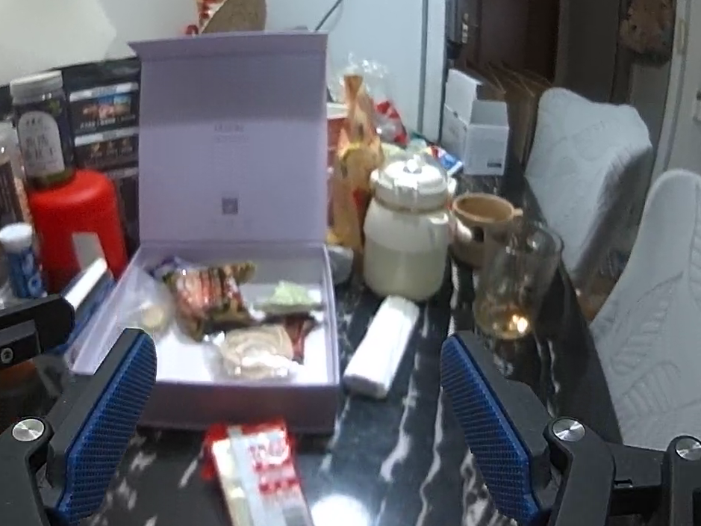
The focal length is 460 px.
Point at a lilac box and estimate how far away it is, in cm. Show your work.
Position in the image: (231, 109)
Edge pixels: (140, 239), (325, 231)
Size in the image = sqrt((325 - 140)^2 + (239 - 231)^2) = 185 px
Physical size: about 21.9 cm
Depth = focal length * physical size / size in the image = 460 * 21.9 / 185 = 54.5 cm
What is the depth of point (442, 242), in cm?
47.2
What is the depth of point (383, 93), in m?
0.89
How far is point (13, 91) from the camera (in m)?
0.39
